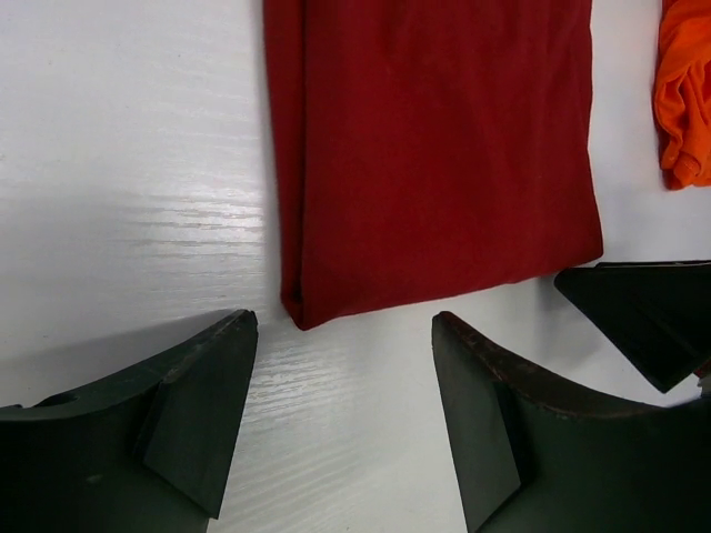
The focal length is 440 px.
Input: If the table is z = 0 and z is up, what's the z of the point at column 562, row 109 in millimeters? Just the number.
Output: 16
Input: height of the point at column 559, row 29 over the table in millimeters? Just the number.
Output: 17
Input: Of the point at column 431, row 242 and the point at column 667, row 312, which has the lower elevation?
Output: point at column 431, row 242
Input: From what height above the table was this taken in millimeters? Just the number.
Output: 143
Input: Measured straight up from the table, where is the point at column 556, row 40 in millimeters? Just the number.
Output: 17
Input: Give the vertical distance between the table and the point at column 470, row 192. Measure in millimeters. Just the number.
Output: 17
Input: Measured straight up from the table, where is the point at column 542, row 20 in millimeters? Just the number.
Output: 19
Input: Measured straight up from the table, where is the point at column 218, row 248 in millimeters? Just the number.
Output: 0
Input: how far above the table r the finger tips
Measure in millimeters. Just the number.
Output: 22
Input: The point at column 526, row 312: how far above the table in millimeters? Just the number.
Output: 0
